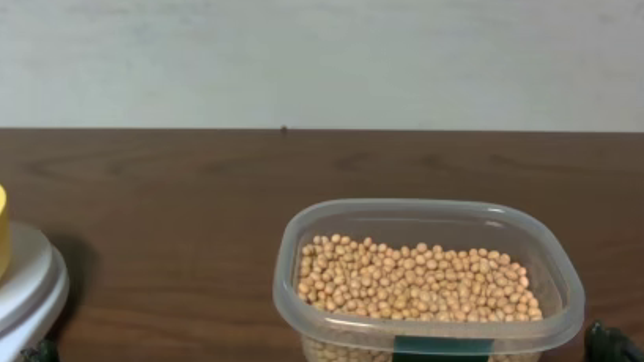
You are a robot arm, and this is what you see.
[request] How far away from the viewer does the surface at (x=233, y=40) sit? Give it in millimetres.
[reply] 569 mm
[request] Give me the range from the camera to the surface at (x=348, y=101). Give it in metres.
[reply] 0.60 m
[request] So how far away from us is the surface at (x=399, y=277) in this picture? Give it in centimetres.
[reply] 31 cm
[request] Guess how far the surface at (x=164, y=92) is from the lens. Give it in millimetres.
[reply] 599 mm
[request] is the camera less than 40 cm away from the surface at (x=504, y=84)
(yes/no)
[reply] No
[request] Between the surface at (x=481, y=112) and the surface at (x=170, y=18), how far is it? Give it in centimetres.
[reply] 36 cm
